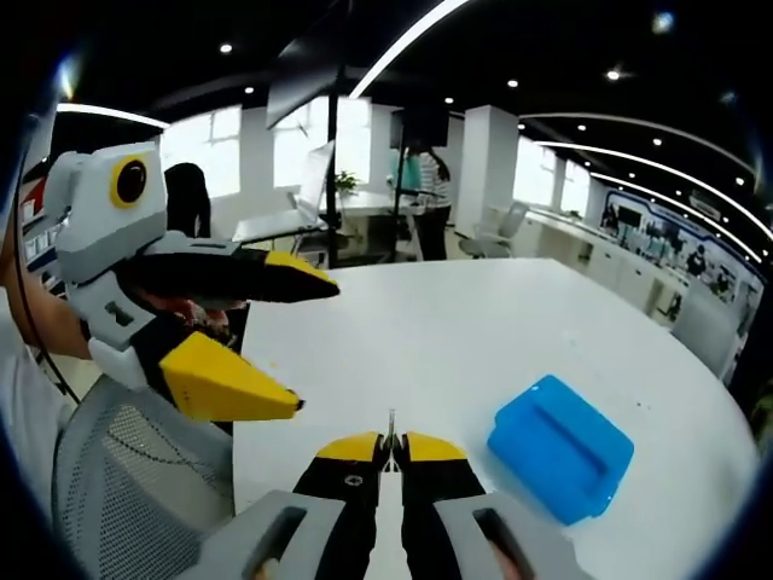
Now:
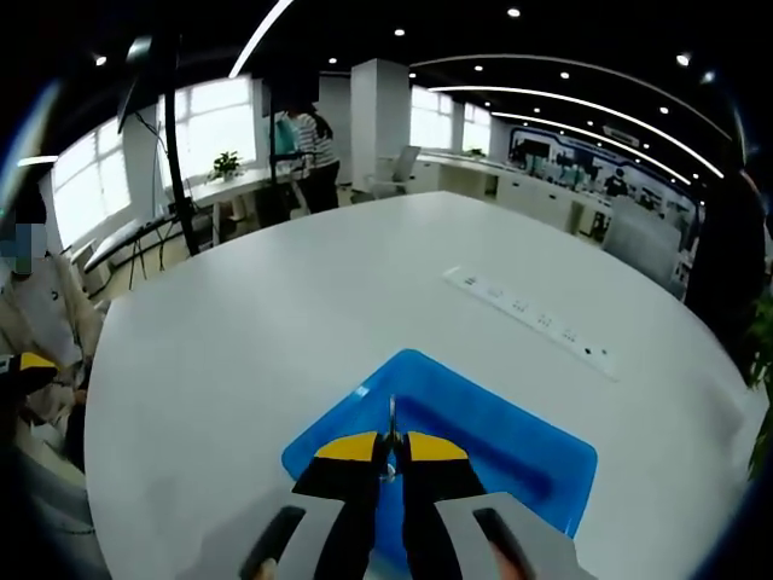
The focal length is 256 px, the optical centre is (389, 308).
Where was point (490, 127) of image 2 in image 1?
[589, 188]
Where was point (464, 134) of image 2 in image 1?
[563, 193]
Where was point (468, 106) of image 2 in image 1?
[569, 164]
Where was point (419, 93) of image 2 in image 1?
[526, 145]
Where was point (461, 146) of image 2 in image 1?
[560, 205]
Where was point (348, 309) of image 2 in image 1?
[497, 346]
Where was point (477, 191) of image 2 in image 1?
[572, 256]
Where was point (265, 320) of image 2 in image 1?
[438, 340]
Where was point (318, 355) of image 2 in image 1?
[482, 371]
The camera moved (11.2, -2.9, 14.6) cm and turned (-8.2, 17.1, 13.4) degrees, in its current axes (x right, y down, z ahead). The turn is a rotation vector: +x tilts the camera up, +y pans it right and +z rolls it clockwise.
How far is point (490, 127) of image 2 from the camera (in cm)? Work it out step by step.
Match in image 1: (589, 188)
Lens distortion: too large to triangulate
Depth by eye ≈ 462.1 cm
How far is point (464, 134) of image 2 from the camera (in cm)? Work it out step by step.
Match in image 1: (563, 193)
Lens distortion: too large to triangulate
Depth by eye ≈ 470.7 cm
